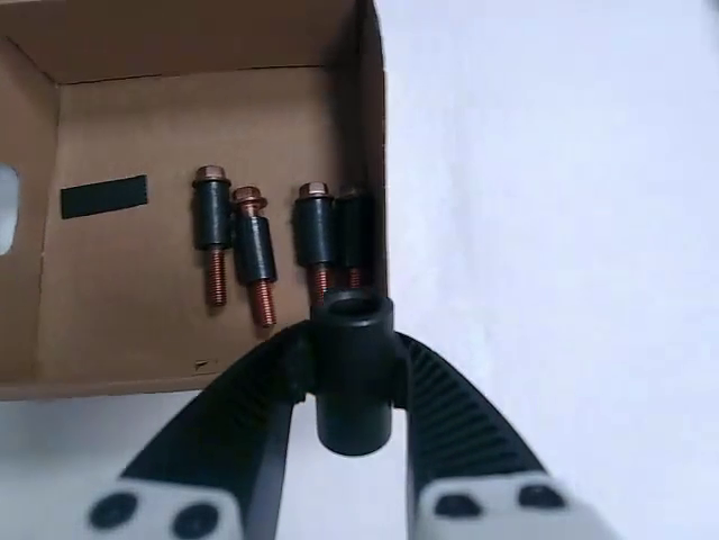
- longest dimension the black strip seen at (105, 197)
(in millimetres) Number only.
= 47
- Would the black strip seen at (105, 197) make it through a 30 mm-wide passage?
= yes
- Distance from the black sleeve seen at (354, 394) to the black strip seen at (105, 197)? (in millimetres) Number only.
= 217
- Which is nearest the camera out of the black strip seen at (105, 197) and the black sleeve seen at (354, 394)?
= black sleeve
